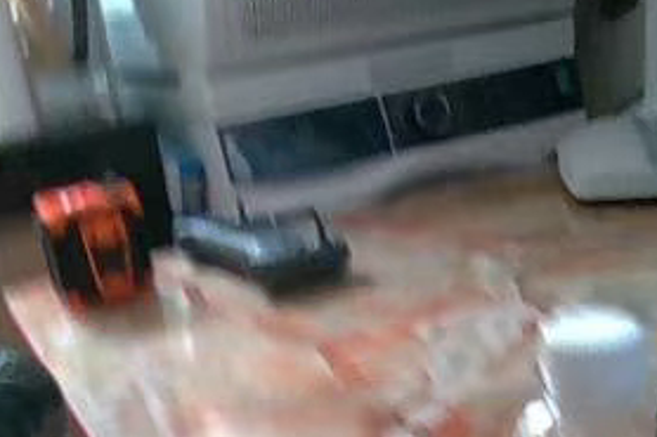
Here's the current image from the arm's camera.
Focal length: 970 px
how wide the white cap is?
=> 3.0 cm
